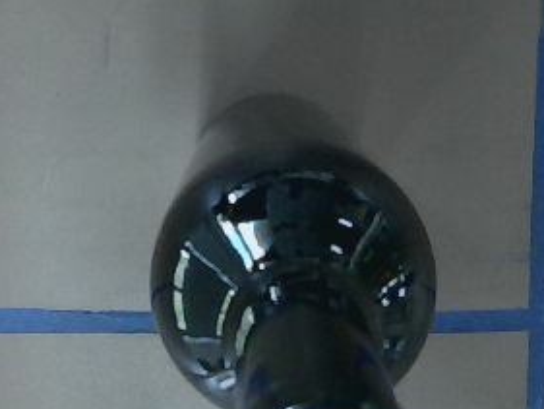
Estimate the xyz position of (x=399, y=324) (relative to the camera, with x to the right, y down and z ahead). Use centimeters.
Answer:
(3.0, 2.8, 21.5)

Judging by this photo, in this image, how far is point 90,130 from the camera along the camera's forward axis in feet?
1.20

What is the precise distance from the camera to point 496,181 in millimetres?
377

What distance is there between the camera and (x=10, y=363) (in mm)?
387

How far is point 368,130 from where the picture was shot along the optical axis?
37.0 cm

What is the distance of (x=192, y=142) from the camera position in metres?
0.37

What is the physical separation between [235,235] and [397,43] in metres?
0.18

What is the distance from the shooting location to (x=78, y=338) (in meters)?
0.39

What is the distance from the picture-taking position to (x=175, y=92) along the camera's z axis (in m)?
0.36

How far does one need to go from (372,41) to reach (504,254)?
4.20 inches

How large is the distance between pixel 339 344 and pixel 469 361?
24.7 cm

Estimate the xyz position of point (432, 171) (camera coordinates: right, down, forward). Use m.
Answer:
(0.067, -0.014, 0.375)

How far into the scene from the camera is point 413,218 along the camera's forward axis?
0.739 feet

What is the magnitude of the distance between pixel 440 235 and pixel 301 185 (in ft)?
0.59

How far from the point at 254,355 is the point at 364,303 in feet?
0.13

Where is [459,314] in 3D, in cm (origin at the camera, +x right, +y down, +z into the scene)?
(8.0, 4.7, 38.9)

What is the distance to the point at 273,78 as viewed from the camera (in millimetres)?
364

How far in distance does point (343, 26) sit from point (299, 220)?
17.0cm
